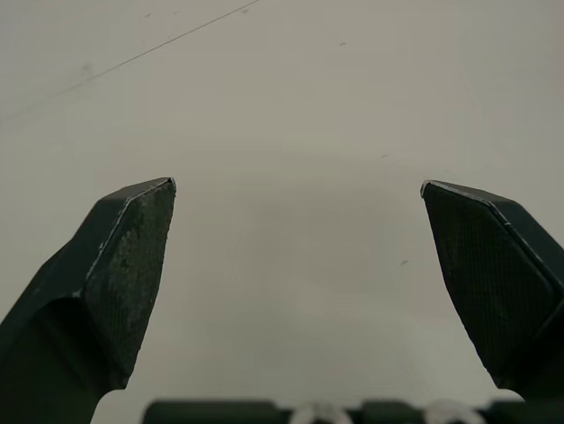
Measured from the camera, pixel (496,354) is 6.8 cm away.
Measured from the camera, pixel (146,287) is 7.6 cm away.
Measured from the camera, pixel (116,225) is 6.4 cm away.
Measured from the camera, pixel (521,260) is 6.2 cm away.
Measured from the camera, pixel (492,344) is 6.9 cm away.
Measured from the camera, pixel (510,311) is 6.4 cm away.
